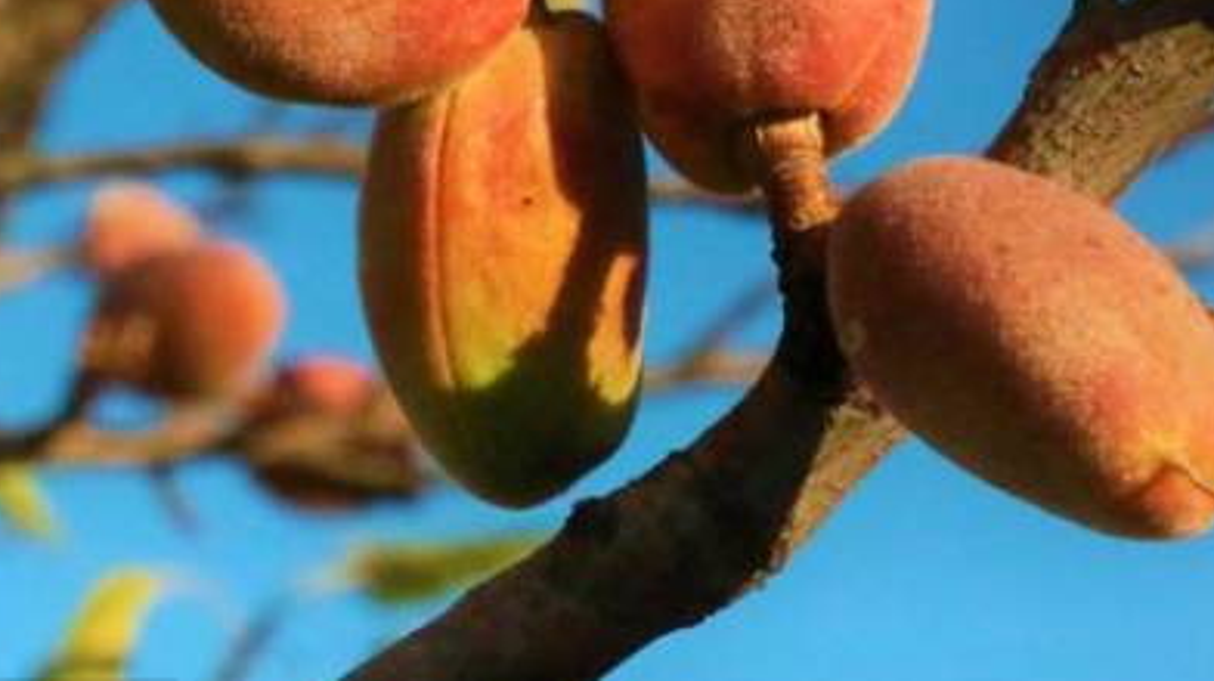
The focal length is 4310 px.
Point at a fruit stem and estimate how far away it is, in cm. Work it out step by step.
Location: (800, 236)
Opposite edges: (781, 116), (822, 388)
Apparent size = √((822 − 781)² + (388 − 116)²) = 275 px
Real size ≈ 2.1 cm
Distance from the camera = focal length × real size / apparent size = 4310 × 2.1 / 275 = 32.9 cm
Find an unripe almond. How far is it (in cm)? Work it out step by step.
Location: (512, 264)
Opposite edges: (500, 499), (524, 29)
Apparent size = √((524 − 500)² + (499 − 29)²) = 471 px
Real size ≈ 3.6 cm
Distance from the camera = focal length × real size / apparent size = 4310 × 3.6 / 471 = 32.9 cm
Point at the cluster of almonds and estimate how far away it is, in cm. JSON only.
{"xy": [682, 51], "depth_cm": 32.4}
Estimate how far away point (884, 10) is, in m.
0.33
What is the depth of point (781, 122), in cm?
32.7
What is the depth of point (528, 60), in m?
0.33
